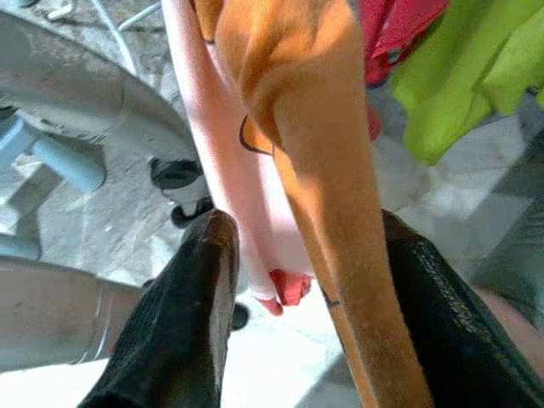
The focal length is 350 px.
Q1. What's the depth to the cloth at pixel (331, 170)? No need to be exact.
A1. 62 mm

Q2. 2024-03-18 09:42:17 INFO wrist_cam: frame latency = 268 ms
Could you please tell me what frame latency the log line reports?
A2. The log line reports a frame latency of 268 ms.

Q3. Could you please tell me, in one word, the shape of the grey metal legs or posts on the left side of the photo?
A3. Cylindrical

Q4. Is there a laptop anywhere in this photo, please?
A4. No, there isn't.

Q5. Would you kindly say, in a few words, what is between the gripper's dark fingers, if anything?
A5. Orange and pink fabric

